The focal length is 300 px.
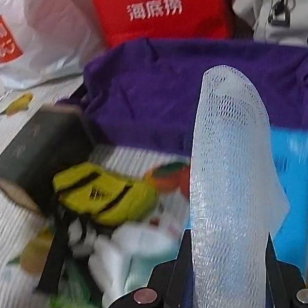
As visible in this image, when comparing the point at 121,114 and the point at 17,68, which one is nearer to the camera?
the point at 121,114

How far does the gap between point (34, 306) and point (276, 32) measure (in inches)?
18.08

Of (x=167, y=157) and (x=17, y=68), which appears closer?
(x=167, y=157)

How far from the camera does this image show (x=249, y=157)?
0.107 m

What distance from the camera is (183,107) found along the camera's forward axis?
0.380 m

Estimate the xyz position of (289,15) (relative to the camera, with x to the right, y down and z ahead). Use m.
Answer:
(0.179, -0.199, 0.357)

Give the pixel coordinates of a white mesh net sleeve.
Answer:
(230, 202)

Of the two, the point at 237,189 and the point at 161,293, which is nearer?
the point at 161,293

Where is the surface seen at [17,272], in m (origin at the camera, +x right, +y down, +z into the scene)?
(-0.156, 0.123, 0.284)

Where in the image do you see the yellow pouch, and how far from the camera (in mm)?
(104, 195), 298 mm

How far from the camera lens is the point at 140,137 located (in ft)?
1.130

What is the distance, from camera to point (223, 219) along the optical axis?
3.83 inches

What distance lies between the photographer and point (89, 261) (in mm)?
254

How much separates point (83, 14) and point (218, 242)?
54.2 cm

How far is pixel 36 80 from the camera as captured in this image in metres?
0.550

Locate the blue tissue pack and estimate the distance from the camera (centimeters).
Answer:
[293, 183], 20.0 centimeters

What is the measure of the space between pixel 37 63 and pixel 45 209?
309 millimetres

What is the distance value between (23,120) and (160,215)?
34.4 centimetres

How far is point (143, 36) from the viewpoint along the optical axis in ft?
1.647

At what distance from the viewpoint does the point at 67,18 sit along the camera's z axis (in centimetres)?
49.1
